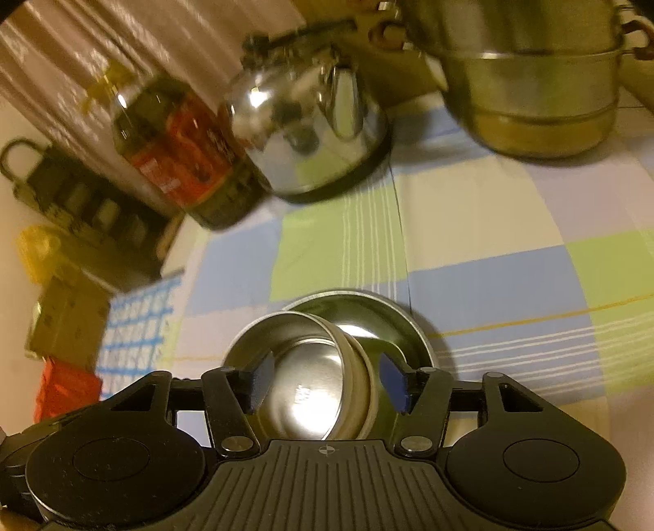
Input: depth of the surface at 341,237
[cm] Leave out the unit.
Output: 38.1
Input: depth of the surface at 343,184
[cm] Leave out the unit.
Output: 40.6
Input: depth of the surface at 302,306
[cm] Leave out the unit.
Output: 31.6
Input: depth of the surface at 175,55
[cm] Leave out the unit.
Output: 101.6
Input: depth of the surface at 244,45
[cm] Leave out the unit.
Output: 31.1
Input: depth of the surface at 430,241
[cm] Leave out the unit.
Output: 31.1
